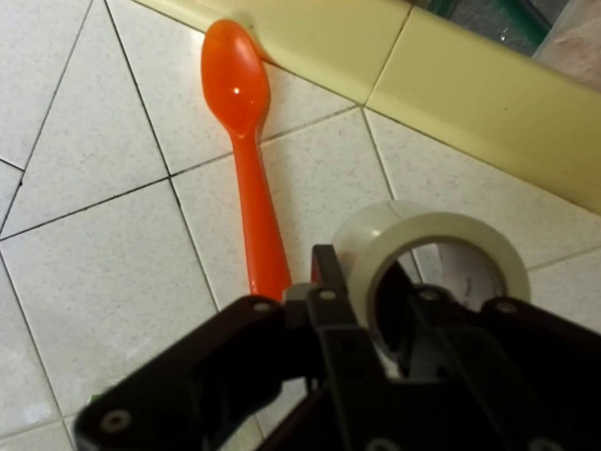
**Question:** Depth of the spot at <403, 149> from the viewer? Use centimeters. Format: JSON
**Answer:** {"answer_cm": 24.1}

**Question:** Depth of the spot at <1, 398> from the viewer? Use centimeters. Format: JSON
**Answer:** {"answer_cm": 25.8}

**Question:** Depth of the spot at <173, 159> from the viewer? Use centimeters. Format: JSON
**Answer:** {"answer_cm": 24.4}

